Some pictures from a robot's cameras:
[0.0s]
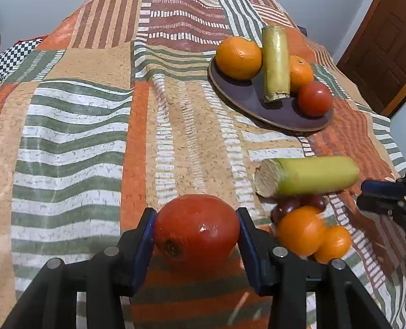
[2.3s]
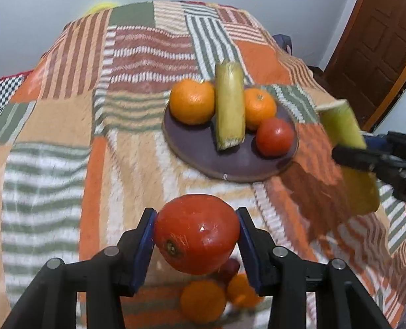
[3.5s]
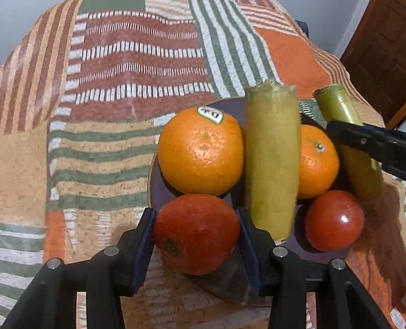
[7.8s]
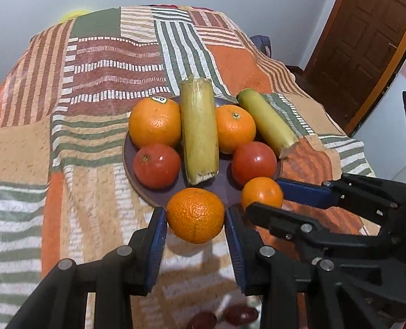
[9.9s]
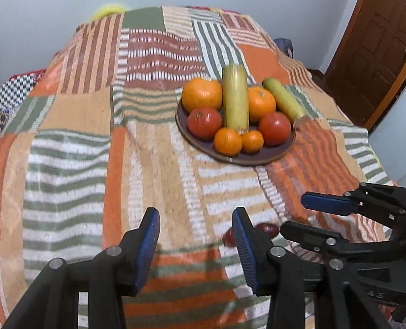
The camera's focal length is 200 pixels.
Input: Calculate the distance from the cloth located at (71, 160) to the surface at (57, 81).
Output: Roughly 21.4 centimetres.
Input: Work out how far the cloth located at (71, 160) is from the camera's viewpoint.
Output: Roughly 23.1 centimetres.
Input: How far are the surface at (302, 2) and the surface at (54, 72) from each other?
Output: Roughly 181.1 centimetres.
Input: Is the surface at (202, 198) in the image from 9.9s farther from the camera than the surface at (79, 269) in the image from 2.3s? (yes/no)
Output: Yes.
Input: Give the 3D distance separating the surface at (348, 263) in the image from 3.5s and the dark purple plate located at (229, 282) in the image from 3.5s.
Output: Roughly 10.7 centimetres.
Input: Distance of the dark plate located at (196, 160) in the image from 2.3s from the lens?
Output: Roughly 23.5 centimetres.
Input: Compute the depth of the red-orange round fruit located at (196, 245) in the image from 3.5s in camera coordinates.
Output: Roughly 8.9 centimetres.
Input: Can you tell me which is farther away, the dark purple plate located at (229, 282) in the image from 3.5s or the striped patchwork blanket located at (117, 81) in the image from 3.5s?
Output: The striped patchwork blanket.
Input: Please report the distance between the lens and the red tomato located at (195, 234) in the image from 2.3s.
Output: Roughly 8.9 centimetres.
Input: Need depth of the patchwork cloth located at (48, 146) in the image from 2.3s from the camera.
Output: Roughly 20.4 centimetres.
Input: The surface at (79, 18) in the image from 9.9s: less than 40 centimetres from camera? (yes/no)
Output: No.
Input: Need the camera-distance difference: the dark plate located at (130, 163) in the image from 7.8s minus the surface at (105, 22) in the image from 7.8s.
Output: Roughly -11.6 centimetres.
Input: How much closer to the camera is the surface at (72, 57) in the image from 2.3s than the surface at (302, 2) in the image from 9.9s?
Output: 81.9 centimetres.
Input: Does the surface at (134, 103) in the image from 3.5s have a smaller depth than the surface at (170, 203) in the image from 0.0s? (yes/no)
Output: No.
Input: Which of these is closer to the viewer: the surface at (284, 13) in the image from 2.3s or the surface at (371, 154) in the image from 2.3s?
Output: The surface at (371, 154) in the image from 2.3s.
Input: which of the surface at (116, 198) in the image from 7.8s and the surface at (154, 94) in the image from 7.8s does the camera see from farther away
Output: The surface at (154, 94) in the image from 7.8s.
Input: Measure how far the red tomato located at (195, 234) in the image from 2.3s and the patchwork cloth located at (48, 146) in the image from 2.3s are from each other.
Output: Roughly 23.3 centimetres.
